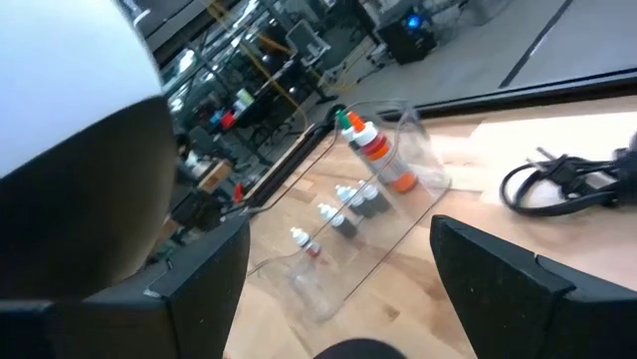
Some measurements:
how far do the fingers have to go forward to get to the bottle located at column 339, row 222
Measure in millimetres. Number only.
244
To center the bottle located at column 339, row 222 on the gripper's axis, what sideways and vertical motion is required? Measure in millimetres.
right by 15, then down by 129
